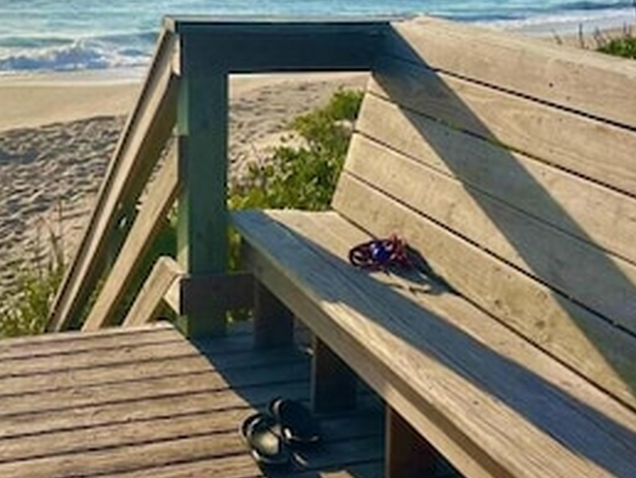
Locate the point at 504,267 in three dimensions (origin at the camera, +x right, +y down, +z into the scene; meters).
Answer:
(0.48, 0.07, 3.05)

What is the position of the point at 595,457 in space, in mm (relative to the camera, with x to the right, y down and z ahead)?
(525, 411, 2256)

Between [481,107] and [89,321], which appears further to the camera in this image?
[89,321]

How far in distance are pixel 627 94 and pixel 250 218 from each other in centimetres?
177

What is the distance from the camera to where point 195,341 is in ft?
13.4

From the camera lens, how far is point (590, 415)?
2463mm

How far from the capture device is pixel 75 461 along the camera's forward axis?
3.17 m

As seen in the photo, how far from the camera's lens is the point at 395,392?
279 centimetres

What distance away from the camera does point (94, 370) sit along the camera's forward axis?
380 centimetres

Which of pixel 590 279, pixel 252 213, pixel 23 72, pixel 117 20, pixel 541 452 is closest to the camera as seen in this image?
pixel 541 452

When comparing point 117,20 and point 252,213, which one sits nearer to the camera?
point 252,213

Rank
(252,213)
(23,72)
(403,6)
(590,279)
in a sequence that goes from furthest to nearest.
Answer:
(403,6) → (23,72) → (252,213) → (590,279)

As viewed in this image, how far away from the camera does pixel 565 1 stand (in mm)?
34358

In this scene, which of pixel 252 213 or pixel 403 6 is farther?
pixel 403 6

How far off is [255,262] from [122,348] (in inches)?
22.3

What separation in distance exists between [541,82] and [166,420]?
1.45 meters

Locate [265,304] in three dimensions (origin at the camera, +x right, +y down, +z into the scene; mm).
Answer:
(-180, 219, 3997)

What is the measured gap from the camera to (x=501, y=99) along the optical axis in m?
3.16

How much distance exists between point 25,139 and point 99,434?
970cm

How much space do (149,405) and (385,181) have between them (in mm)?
1035

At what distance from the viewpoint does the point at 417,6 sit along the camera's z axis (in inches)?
1301

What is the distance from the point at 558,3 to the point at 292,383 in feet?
102

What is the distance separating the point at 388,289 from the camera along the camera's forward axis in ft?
10.8
